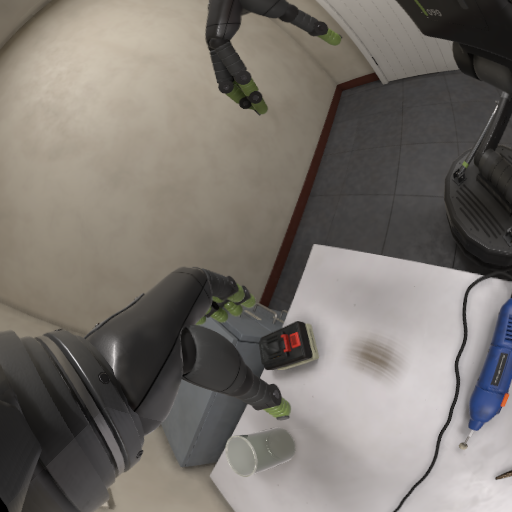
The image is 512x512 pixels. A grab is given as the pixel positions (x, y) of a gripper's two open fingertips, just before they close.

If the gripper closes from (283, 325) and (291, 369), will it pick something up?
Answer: Yes

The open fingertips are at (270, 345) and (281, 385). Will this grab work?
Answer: No

